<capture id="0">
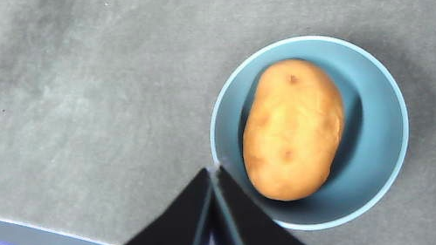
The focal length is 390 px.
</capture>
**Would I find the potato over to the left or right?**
Right

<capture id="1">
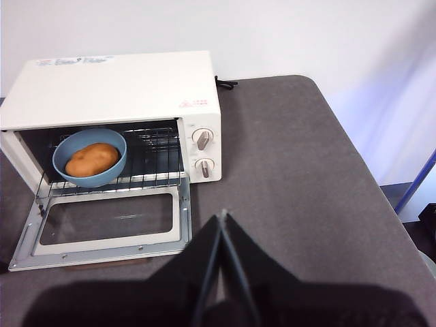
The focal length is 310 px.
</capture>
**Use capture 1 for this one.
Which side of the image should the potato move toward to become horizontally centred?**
Right

